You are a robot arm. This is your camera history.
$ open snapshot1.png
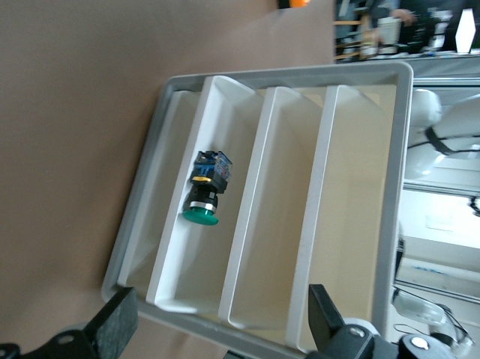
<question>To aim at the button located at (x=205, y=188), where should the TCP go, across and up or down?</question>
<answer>Left: 29 mm and up: 42 mm.</answer>
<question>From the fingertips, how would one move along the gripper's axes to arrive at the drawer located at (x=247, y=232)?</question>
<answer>Right: 16 mm, up: 0 mm and forward: 132 mm.</answer>
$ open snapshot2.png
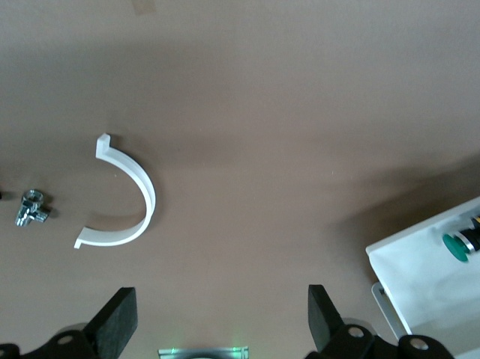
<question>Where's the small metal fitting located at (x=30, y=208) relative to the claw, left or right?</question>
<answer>Left.</answer>
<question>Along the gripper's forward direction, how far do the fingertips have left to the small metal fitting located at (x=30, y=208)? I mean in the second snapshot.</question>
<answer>Approx. 249 mm.</answer>
